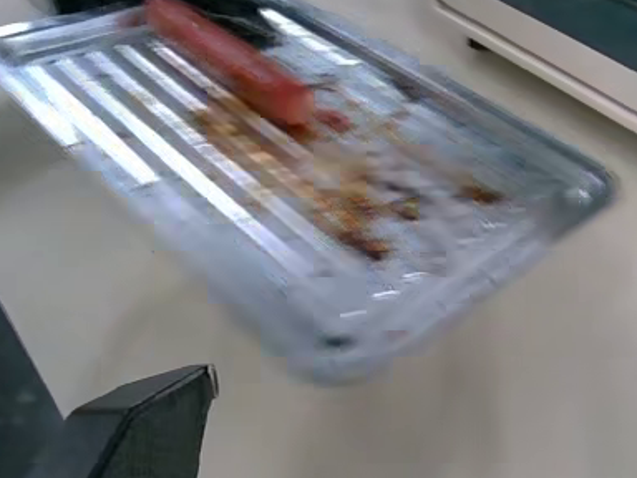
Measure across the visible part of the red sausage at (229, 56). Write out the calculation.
Physical span ≈ 1.7 cm
Opposite edges: (214, 77), (241, 41)
Span in pixels = √((241 − 214)² + (77 − 41)²) = 45 px
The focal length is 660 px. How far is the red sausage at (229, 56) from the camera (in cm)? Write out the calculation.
Depth = focal length × physical span / span in pixels = 660 × 1.7 / 45 = 24.9 cm
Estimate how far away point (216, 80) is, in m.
0.240
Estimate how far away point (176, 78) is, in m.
0.241
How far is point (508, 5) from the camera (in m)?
0.371
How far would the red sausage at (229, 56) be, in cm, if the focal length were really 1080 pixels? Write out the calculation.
Depth = focal length × physical span / span in pixels = 1080 × 1.7 / 45 = 40.8 cm
